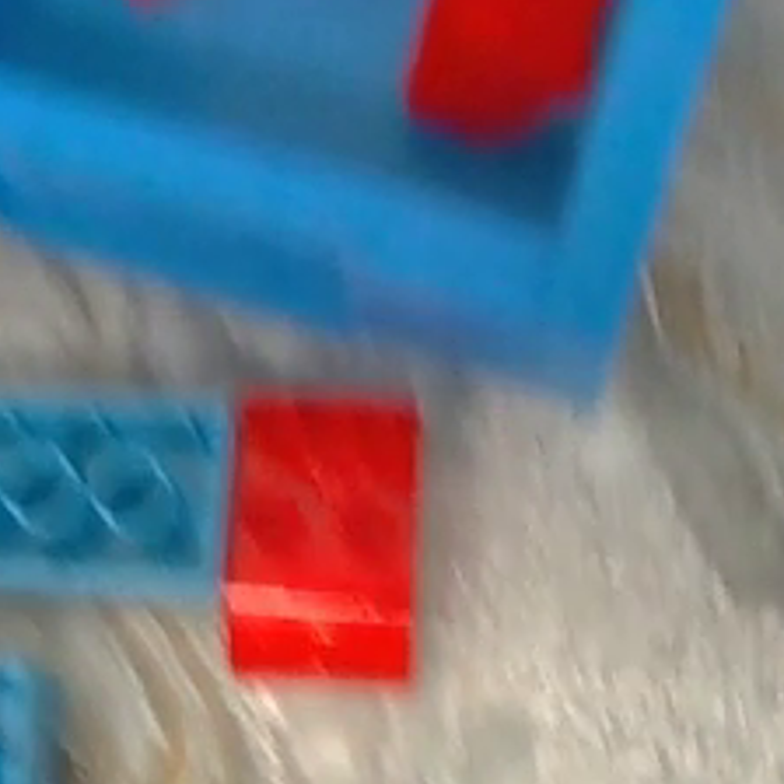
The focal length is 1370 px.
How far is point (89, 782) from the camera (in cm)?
23.9
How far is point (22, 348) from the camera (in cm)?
26.6
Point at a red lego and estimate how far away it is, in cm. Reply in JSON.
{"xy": [323, 533], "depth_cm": 22.7}
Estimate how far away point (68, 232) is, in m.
0.237
